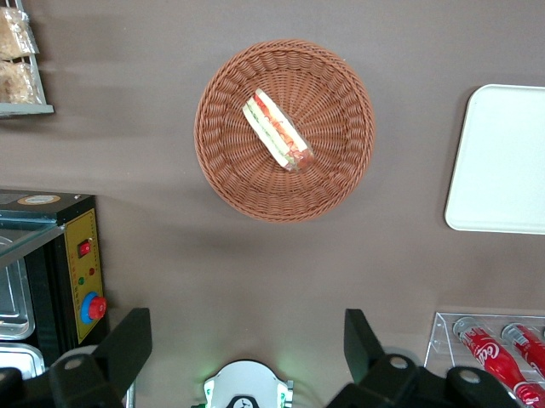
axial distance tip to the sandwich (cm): 35
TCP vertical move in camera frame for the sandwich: up
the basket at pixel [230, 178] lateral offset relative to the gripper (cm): 6 to the left
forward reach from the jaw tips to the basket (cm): 43
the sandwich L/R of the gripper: right
